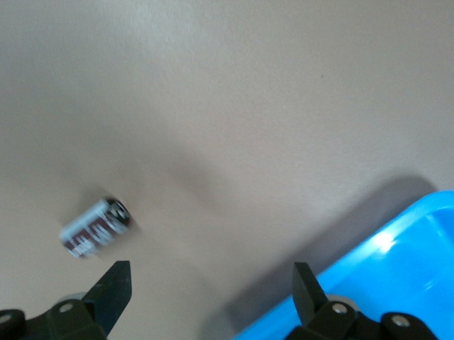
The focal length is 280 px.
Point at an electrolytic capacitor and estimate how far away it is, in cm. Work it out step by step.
Location: (106, 219)
Edge pixels: (84, 212), (107, 244)
Apparent size = √((107 - 84)² + (244 - 212)²) = 39 px
Real size ≈ 3.1 cm
Distance = focal length × real size / apparent size = 280 × 3.1 / 39 = 22.3 cm
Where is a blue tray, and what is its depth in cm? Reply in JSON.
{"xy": [399, 270], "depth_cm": 25.0}
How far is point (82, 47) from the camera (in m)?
0.216
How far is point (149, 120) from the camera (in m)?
0.226
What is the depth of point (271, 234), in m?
0.243
